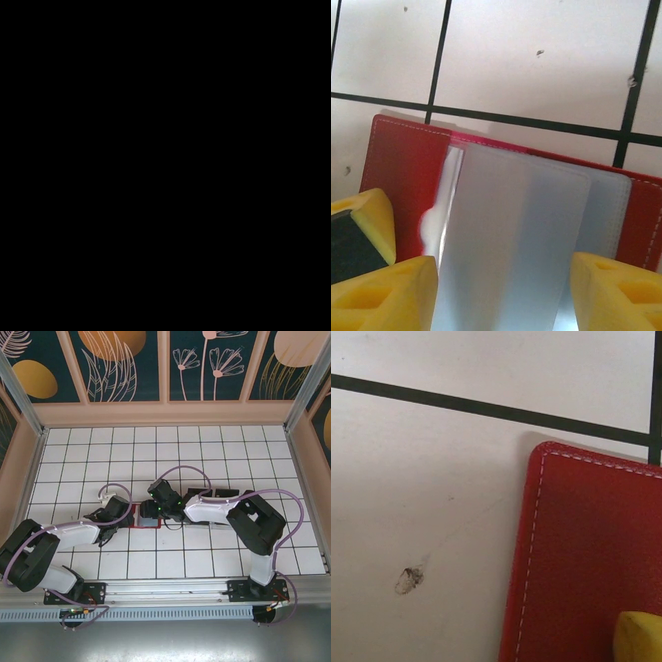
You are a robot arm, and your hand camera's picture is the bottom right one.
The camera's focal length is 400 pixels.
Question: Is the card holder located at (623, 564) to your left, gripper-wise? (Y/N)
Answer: N

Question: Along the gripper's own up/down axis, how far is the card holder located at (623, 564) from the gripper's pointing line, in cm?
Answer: up by 1 centimeter

